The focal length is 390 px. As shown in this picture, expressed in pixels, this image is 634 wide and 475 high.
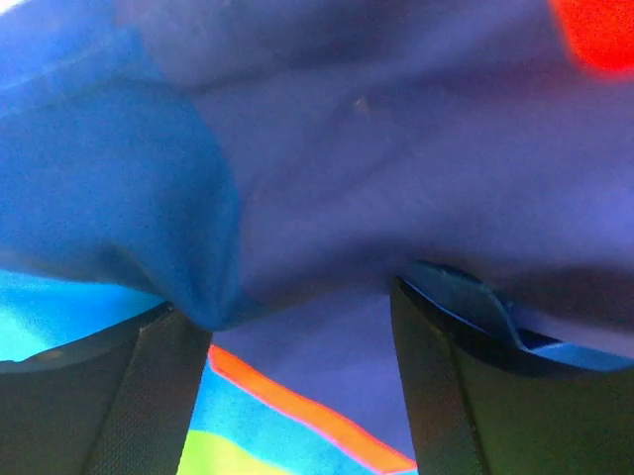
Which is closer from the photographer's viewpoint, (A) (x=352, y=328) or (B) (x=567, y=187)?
(B) (x=567, y=187)

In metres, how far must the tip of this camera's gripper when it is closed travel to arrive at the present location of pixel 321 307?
0.018

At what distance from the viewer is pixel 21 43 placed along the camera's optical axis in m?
0.095

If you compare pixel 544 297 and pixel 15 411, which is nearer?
pixel 15 411

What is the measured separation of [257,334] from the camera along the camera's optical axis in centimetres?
13.8

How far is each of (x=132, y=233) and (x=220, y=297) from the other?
33 millimetres

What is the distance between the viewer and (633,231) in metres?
0.105

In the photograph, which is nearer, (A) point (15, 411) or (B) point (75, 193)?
(A) point (15, 411)

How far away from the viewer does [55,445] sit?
6.2 cm

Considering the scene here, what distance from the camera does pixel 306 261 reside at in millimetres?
117

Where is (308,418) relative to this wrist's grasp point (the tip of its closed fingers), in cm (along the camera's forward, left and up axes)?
(0.5, -0.3, -5.4)

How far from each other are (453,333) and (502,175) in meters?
0.045

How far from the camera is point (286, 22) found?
9.4 cm

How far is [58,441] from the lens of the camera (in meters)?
0.062

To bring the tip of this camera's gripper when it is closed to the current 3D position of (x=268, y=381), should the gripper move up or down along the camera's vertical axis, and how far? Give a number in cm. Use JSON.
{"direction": "down", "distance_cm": 3.7}

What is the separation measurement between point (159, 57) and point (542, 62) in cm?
9.7

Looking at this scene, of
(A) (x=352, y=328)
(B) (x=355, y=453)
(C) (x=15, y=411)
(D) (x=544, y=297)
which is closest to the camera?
(C) (x=15, y=411)

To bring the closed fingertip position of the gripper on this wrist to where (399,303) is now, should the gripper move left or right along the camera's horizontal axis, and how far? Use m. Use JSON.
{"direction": "right", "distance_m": 0.033}

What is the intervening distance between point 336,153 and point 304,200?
0.63 inches

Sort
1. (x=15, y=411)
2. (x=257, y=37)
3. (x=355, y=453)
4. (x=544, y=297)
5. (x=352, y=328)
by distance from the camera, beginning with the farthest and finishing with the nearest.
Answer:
(x=355, y=453) > (x=352, y=328) > (x=544, y=297) > (x=257, y=37) > (x=15, y=411)

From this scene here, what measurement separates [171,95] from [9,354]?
0.098 m

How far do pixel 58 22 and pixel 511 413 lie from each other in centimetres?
12.7

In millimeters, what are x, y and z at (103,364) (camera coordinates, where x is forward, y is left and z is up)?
(73, 40, -23)

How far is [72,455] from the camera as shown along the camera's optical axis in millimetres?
67

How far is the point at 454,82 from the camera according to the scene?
0.335 feet

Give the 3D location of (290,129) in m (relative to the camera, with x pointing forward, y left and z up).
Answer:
(0.108, 0.007, 0.031)

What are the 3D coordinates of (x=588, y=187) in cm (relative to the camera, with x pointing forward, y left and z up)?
(10.3, -7.3, 1.4)
